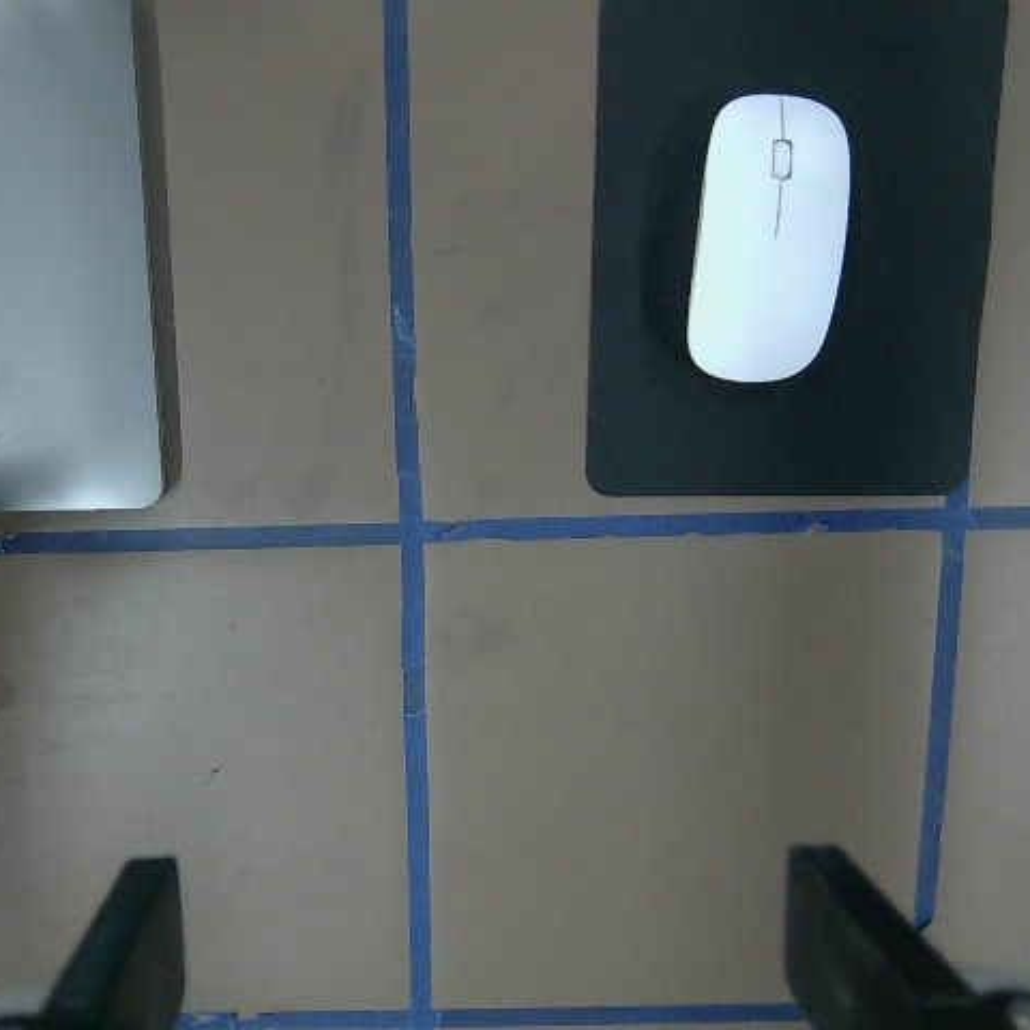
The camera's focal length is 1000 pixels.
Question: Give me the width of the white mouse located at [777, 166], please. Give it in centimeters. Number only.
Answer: 5.8

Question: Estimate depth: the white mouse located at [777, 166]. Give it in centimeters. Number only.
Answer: 38.9

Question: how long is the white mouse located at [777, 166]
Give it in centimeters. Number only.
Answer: 11.2

